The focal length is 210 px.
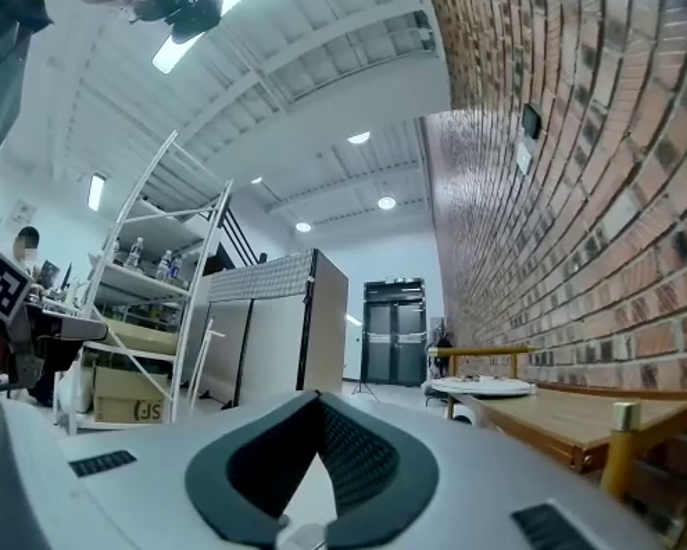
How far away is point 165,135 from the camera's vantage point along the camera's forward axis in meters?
1.706

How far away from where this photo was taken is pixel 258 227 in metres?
6.499

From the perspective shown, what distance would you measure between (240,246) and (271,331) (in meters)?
3.428

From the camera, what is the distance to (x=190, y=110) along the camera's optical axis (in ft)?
4.993

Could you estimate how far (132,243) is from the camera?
1194 millimetres

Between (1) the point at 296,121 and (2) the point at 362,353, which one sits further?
(2) the point at 362,353

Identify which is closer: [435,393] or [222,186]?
[222,186]

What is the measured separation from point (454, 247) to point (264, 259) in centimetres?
443.4

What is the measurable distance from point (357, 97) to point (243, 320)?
249.8cm

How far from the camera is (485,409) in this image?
0.299 meters

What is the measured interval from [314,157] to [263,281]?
14.875 feet

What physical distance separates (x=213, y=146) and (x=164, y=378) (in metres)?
2.499

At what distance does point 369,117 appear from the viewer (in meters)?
1.508

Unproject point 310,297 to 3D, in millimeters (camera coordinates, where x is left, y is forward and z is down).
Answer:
(315, 1953, 217)

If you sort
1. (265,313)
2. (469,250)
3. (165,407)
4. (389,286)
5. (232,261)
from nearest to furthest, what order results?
(165,407) < (469,250) < (265,313) < (232,261) < (389,286)

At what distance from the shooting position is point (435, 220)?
5591 mm

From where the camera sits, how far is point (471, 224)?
1657mm

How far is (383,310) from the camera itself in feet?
20.810

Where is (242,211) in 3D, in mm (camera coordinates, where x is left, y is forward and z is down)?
(3061, 5861, -1980)

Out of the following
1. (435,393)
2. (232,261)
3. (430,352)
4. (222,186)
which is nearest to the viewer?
(430,352)

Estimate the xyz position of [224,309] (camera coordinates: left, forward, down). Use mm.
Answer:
(1610, 2535, 452)

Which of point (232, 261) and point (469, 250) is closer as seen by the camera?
point (469, 250)

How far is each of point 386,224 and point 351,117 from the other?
593.4 centimetres
